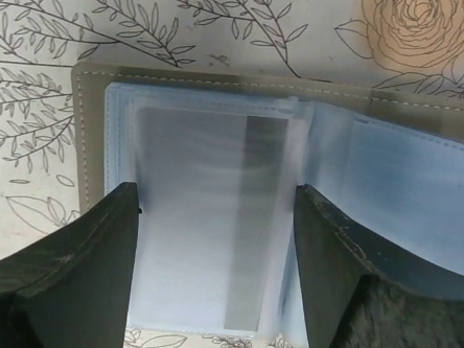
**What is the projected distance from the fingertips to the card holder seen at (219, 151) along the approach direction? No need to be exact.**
1 centimeter.

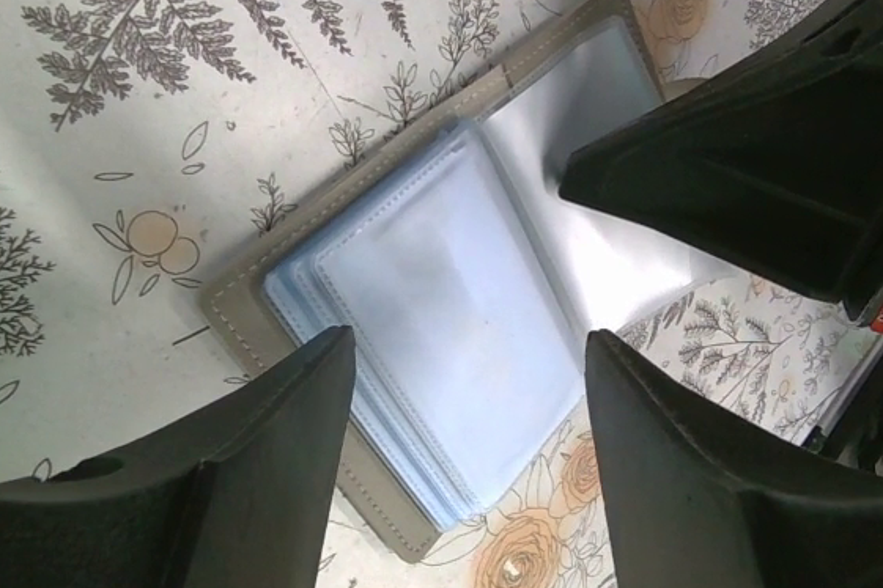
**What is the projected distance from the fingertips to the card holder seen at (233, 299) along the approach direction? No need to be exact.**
1 centimeter.

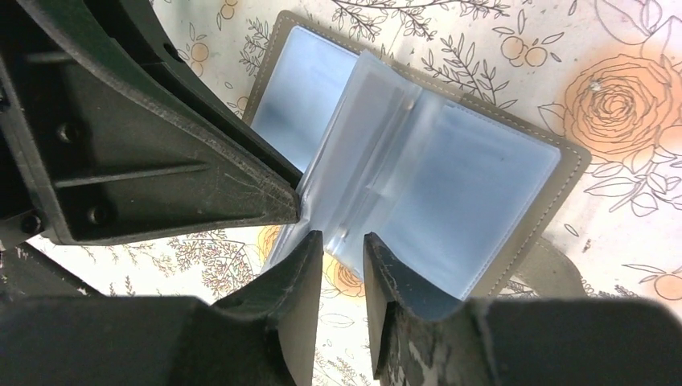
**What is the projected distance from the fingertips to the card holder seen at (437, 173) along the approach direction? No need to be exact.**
3 centimeters.

